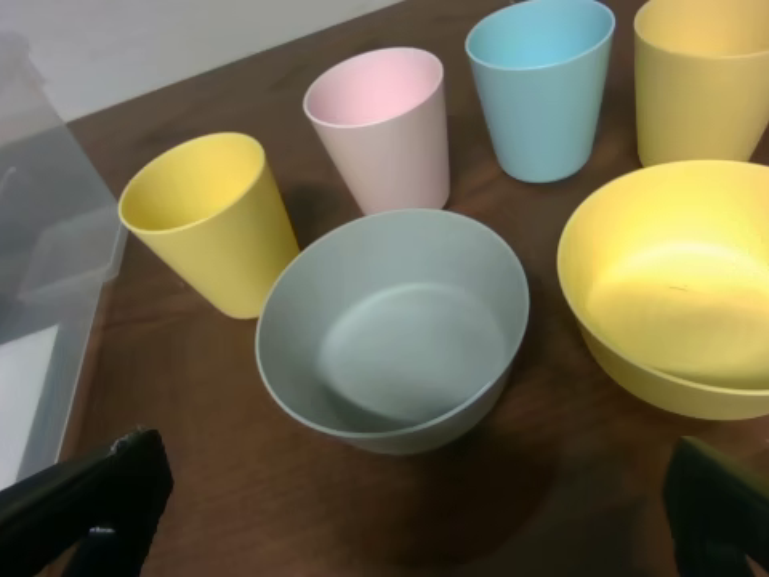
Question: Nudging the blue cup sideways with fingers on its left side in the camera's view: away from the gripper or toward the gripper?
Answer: away from the gripper

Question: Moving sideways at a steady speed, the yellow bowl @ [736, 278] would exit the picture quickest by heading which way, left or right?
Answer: right

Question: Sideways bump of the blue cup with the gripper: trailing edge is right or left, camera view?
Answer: left

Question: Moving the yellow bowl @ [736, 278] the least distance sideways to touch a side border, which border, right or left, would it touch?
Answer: right

